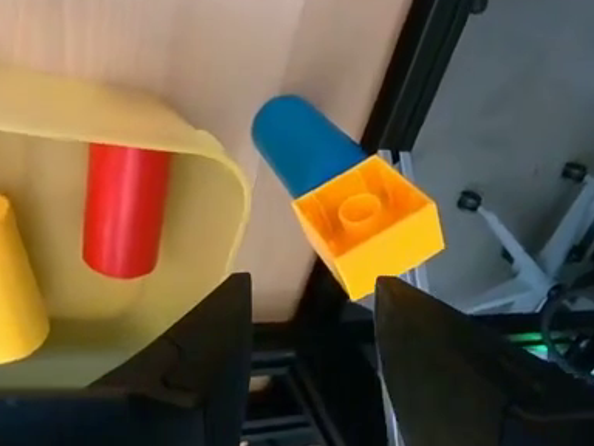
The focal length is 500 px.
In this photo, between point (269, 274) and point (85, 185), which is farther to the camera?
point (269, 274)

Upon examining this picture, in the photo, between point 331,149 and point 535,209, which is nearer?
point 331,149

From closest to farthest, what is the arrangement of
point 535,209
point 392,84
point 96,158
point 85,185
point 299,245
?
point 96,158 < point 85,185 < point 392,84 < point 299,245 < point 535,209

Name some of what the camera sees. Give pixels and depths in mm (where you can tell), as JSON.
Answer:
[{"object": "yellow tray", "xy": [204, 158]}, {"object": "blue peg", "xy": [307, 144], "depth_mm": 180}]

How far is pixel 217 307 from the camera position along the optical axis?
0.279ft

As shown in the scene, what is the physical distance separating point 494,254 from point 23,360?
5.287ft

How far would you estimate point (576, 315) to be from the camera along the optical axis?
1.234ft

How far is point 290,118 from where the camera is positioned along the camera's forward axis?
7.67 inches

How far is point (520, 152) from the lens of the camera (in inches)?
56.45

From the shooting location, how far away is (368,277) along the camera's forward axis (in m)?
0.14

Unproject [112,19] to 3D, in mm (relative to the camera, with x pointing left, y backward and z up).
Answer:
(64, -167, 71)

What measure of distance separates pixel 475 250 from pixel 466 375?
1605 mm

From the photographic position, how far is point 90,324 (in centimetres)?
22.4

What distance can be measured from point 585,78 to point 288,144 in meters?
1.46

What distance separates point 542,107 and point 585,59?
15.3 cm

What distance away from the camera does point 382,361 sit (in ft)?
0.32

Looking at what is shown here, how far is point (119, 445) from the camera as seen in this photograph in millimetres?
35

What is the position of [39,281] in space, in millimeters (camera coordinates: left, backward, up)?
(110, -206, -25)
